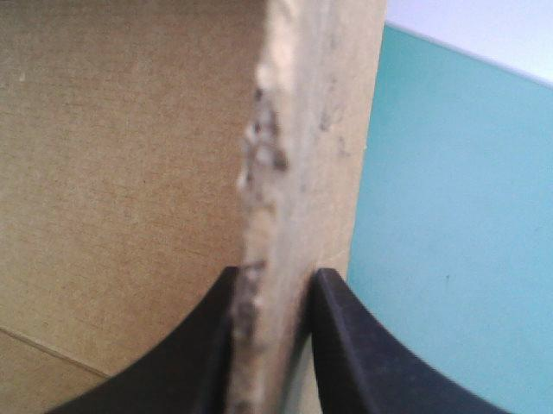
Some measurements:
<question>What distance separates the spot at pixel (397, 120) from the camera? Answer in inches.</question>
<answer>17.4 in</answer>
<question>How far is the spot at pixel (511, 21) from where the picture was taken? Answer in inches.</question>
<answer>17.9 in</answer>
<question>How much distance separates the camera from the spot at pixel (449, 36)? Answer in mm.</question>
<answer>463 mm</answer>
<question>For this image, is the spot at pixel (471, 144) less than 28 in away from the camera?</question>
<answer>Yes</answer>
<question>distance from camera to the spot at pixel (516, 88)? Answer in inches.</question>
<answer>17.0 in</answer>
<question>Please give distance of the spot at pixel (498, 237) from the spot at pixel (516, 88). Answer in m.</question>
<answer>0.158 m</answer>
